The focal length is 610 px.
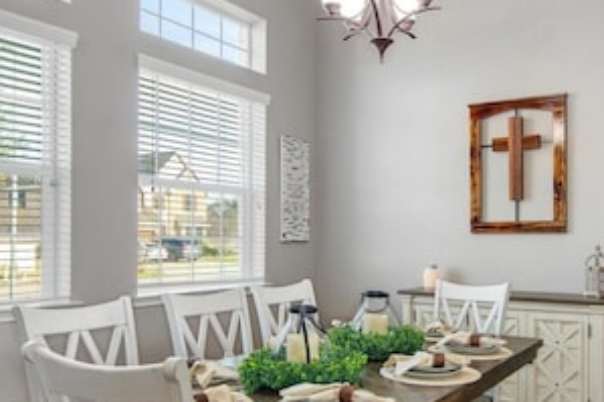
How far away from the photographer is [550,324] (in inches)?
137

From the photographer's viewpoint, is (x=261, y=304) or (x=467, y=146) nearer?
(x=261, y=304)

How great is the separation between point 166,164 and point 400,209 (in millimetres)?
1742

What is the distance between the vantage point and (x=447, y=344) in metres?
2.54

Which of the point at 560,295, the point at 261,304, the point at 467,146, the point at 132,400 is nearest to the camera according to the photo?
the point at 132,400

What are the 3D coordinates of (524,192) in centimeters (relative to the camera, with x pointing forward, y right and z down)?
(402, 152, -5)

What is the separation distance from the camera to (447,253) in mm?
4366

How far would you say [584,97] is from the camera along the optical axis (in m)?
3.84

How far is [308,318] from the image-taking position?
2.12 metres

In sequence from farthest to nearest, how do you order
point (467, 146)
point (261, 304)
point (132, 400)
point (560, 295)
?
1. point (467, 146)
2. point (560, 295)
3. point (261, 304)
4. point (132, 400)

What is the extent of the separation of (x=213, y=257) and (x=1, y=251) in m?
1.41

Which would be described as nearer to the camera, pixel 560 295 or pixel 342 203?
pixel 560 295

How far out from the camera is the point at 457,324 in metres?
3.21

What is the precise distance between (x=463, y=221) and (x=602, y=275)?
1042 millimetres

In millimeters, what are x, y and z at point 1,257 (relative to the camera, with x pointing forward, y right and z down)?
(3179, -1435, 287)

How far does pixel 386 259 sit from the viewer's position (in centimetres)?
470

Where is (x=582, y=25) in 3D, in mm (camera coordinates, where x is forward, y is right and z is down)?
(3886, 1835, -1139)

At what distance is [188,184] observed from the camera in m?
4.13

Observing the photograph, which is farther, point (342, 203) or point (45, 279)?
point (342, 203)

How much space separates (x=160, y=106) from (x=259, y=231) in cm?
118

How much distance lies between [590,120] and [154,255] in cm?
288

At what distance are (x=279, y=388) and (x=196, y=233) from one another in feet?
7.76

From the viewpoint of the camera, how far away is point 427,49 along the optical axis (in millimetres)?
4561
